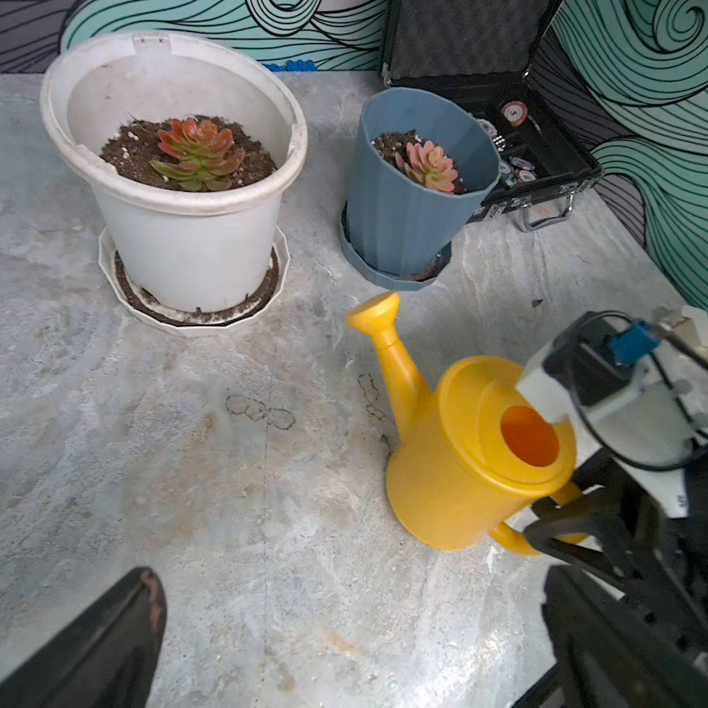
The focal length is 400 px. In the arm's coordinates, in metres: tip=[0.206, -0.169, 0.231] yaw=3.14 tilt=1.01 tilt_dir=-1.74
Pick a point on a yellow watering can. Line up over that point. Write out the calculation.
Yellow watering can: at (462, 454)
Going straight down, the gripper lands at: (273, 596)
Error right in the picture ≈ 0.094 m
Error up in the picture ≈ 0.068 m
Picture right, in the arm's axes = (cos(yaw), sin(yaw)) = (cos(3.14), sin(3.14)) = (-1.000, 0.002)
Picture up, in the arm's axes = (-sin(yaw), cos(yaw)) = (-0.002, -1.000)
Move = error right × picture right + error up × picture up = 0.094 × (-1.000, 0.002) + 0.068 × (-0.002, -1.000) = (-0.094, -0.068) m
Goal = tip + move = (0.206, -0.169) + (-0.094, -0.068) = (0.112, -0.237) m
Distance to move = √((-0.094)² + (-0.068)²) = 0.116 m
Lined up before moving (within 0.02 m)? 0.116 ≥ 0.02, so no
